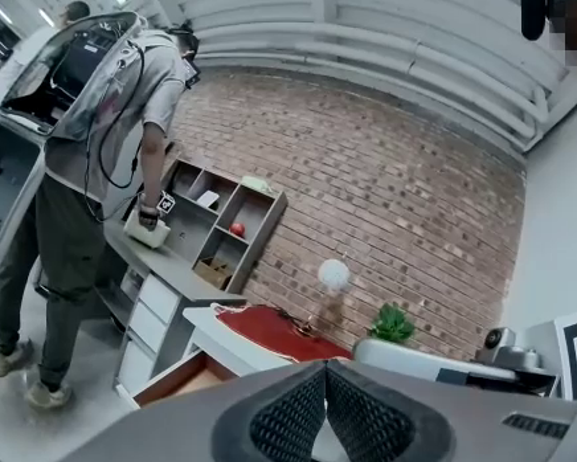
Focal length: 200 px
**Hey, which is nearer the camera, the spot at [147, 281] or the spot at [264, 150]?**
the spot at [147, 281]

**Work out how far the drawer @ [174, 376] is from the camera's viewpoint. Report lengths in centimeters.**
44.1 centimetres

